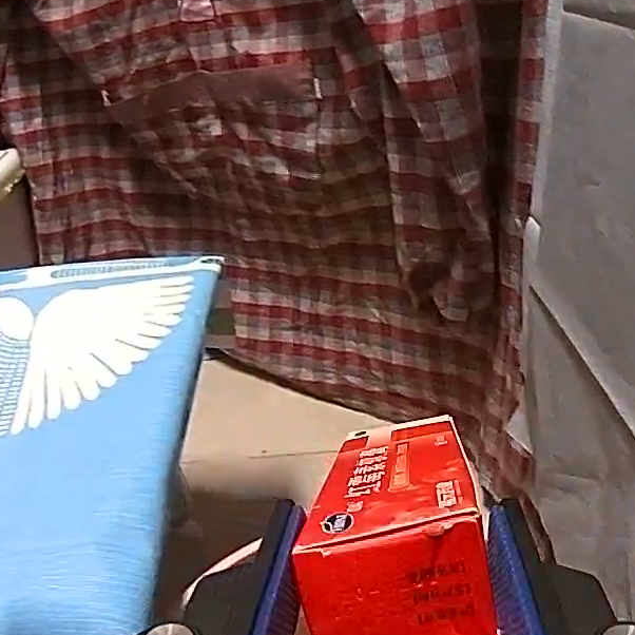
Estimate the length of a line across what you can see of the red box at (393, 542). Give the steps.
Actual size: about 3.2 cm
Edge pixels: (292, 561), (482, 526)
Size in the image = sqrt((482 - 292)^2 + (561 - 526)^2) = 193 px
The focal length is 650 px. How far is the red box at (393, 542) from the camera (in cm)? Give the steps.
Depth = focal length * actual size / size in the image = 650 * 3.2 / 193 = 10.8 cm
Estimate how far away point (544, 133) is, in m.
0.41
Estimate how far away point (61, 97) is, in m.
0.73
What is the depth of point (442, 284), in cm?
57.9
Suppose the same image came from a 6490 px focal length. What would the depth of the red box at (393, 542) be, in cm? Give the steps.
Depth = focal length * actual size / size in the image = 6490 * 3.2 / 193 = 107.6 cm
